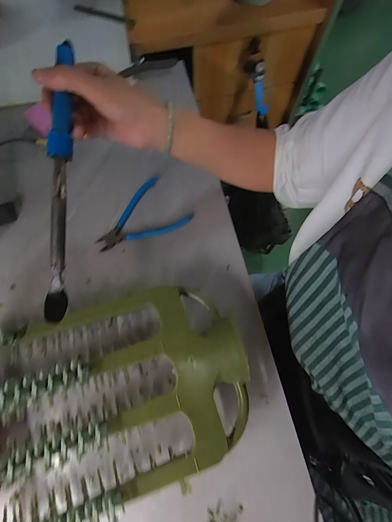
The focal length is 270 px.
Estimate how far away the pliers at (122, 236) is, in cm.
43.7
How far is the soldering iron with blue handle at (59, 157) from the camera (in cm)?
29.2
